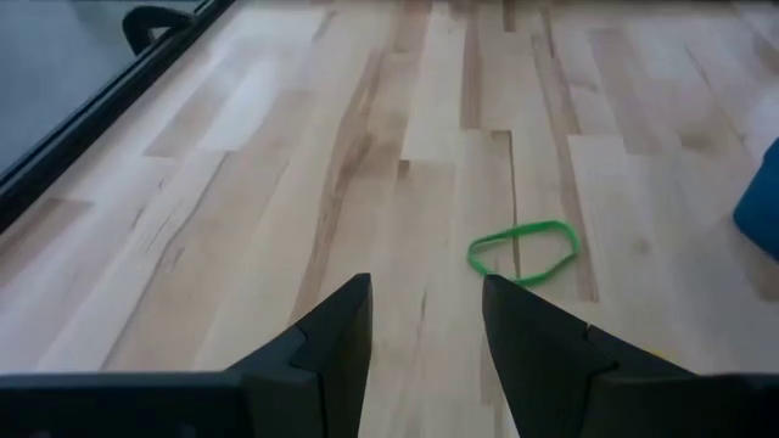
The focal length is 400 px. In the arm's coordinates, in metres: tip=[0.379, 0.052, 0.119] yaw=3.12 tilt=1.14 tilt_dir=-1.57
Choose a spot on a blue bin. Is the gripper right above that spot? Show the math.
Blue bin: at (756, 214)
Going straight down, the gripper lands at: (424, 427)
Offset right in the picture ≈ 0.206 m
Offset up in the picture ≈ 0.107 m
Picture right, in the arm's axes = (cos(yaw), sin(yaw)) = (cos(3.12), sin(3.12)) = (-1.000, 0.022)
Picture up, in the arm's axes = (-sin(yaw), cos(yaw)) = (-0.022, -1.000)
Move = offset right × picture right + offset up × picture up = 0.206 × (-1.000, 0.022) + 0.107 × (-0.022, -1.000) = (-0.208, -0.102) m
New position = tip + move = (0.379, 0.052) + (-0.208, -0.102) = (0.171, -0.050) m
Length of the move = √((-0.208)² + (-0.102)²) = 0.232 m
Lined up (within 0.02 m)? 0.232 ≥ 0.02, so no
